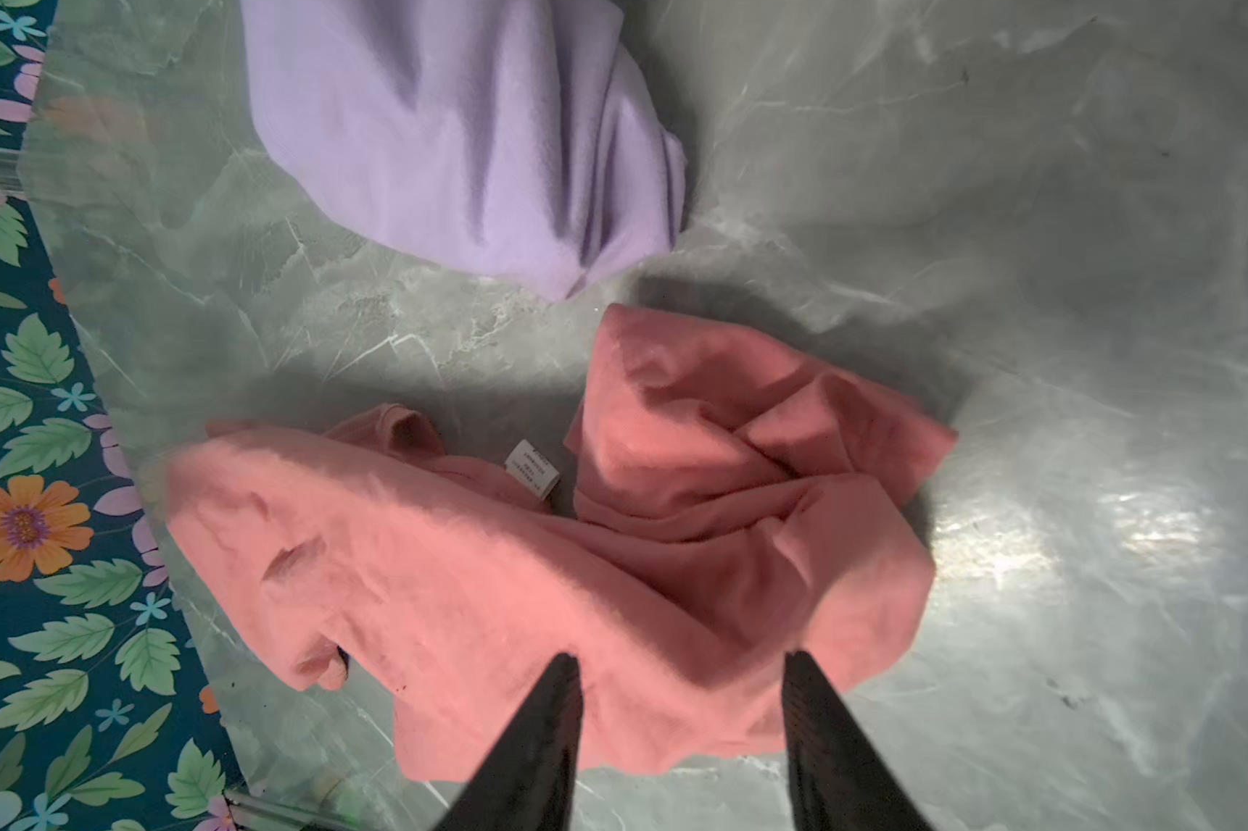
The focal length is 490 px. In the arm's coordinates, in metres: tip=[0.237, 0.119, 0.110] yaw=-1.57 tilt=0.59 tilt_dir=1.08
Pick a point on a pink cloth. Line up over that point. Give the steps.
Pink cloth: at (740, 550)
Going straight down, the gripper lands at: (768, 548)
Error right in the image ~ -0.010 m
Error up in the image ~ -0.004 m
Image right, in the arm's axes = (cos(yaw), sin(yaw)) = (cos(-1.57), sin(-1.57)) = (0.001, -1.000)
Image up, in the arm's axes = (-sin(yaw), cos(yaw)) = (1.000, 0.001)
Move = error right * image right + error up * image up = -0.010 * (0.001, -1.000) + (-0.004) * (1.000, 0.001) = (-0.004, 0.010) m
Goal = tip + move = (0.237, 0.119) + (-0.004, 0.010) = (0.233, 0.129) m
Distance to move = sqrt((-0.004)**2 + 0.010**2) = 0.011 m
Already lined up (within 0.02 m)? 0.011 < 0.02, so yes
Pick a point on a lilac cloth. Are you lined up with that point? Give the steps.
Lilac cloth: at (454, 112)
Going straight down, the gripper lands at: (768, 548)
Error right in the image ~ -0.077 m
Error up in the image ~ 0.111 m
Image right, in the arm's axes = (cos(yaw), sin(yaw)) = (cos(-1.57), sin(-1.57)) = (0.001, -1.000)
Image up, in the arm's axes = (-sin(yaw), cos(yaw)) = (1.000, 0.001)
Move = error right * image right + error up * image up = -0.077 * (0.001, -1.000) + 0.111 * (1.000, 0.001) = (0.111, 0.077) m
Goal = tip + move = (0.237, 0.119) + (0.111, 0.077) = (0.348, 0.196) m
Distance to move = sqrt(0.111**2 + 0.077**2) = 0.135 m
Lined up (within 0.02 m)? 0.135 >= 0.02, so no
